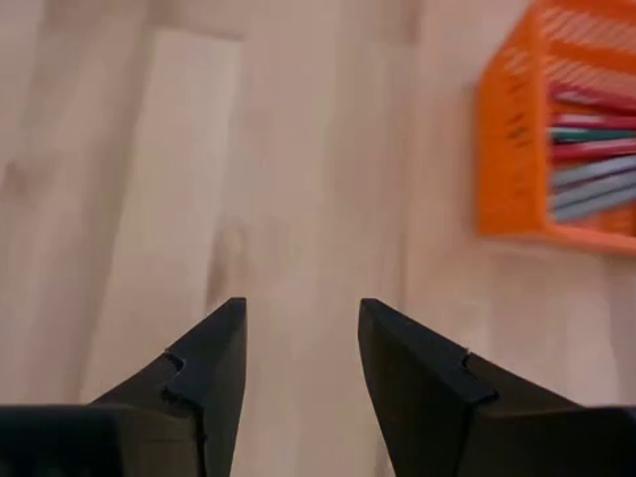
Along the tool axis, the orange bin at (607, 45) sits beyond the tool tip by one hundred thirty-three millimetres.
To bring the tool in line with the orange bin, nudge it right.
In the gripper's frame, the orange bin sits relative to its pointing line, up or down, at seventy-two millimetres up.
